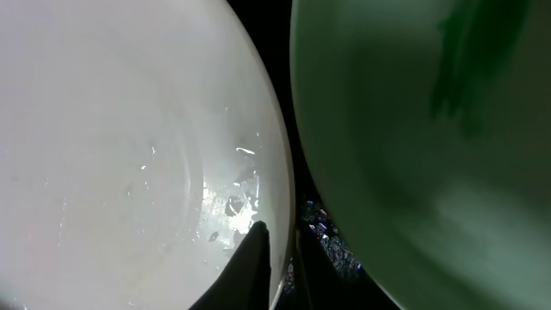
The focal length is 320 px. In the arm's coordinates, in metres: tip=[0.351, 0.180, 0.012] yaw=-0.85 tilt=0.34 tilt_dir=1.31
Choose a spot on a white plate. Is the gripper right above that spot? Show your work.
White plate: pixel (112, 132)
Where the gripper would land: (281, 232)
Error right in the picture: about -0.060 m
Error up in the picture: about 0.032 m
Picture right, in the arm's axes = (cos(yaw), sin(yaw)) = (cos(-0.85), sin(-0.85)) = (0.660, -0.751)
Picture up, in the arm's axes = (-sin(yaw), cos(yaw)) = (0.751, 0.660)
Move = error right * picture right + error up * picture up = -0.060 * (0.660, -0.751) + 0.032 * (0.751, 0.660) = (-0.016, 0.066) m
Goal = tip + move = (0.351, 0.180) + (-0.016, 0.066) = (0.335, 0.246) m
Distance to move = sqrt((-0.016)^2 + 0.066^2) = 0.068 m
Lined up (within 0.02 m)? 0.068 >= 0.02, so no
